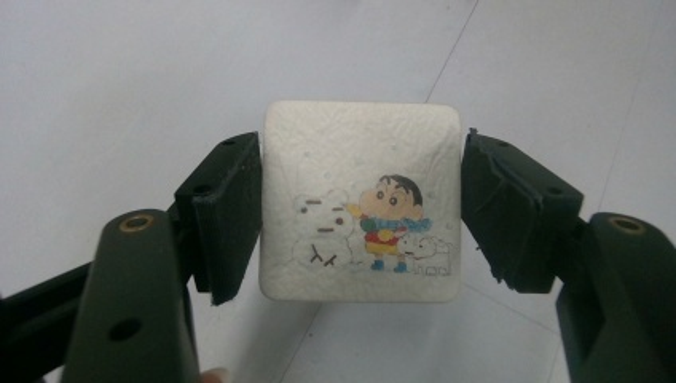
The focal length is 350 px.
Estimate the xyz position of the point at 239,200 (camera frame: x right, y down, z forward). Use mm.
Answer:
(-22, 2, 79)

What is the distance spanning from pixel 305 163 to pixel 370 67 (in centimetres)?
9.7

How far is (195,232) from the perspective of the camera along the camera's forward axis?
0.070 m

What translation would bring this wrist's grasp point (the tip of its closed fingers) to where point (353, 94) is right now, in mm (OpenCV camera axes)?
(2, -41, 56)

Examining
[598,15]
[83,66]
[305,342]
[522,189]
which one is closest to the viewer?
[522,189]

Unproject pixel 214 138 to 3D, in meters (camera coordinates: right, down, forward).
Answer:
(-0.055, -0.024, 0.153)

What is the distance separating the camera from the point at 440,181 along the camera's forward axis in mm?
92

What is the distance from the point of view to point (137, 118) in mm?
153

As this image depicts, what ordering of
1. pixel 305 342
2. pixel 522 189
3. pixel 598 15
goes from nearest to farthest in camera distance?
1. pixel 522 189
2. pixel 305 342
3. pixel 598 15

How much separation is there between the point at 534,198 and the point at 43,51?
0.209 metres

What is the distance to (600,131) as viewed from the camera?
0.167 meters

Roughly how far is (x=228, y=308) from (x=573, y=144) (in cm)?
17.1

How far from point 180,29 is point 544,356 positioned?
0.217m

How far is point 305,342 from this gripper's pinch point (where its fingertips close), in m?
0.068

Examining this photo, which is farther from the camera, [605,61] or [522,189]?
[605,61]

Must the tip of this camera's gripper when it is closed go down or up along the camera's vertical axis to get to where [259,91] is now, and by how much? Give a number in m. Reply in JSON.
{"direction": "up", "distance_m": 0.042}

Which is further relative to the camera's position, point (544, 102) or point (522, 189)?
point (544, 102)

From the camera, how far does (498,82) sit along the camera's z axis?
0.170m

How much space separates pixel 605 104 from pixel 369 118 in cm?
15.0

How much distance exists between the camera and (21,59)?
0.158 meters

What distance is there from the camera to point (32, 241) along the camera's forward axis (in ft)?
0.444

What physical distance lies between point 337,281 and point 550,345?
0.105 metres

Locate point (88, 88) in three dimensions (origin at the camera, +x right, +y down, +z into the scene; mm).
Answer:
(-113, -47, 156)

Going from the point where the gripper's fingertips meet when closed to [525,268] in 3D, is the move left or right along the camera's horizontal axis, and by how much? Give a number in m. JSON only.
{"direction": "right", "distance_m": 0.035}

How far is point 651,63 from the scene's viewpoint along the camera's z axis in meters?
0.181

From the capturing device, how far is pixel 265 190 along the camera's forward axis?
0.299 ft

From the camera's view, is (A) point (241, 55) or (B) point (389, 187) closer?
(B) point (389, 187)
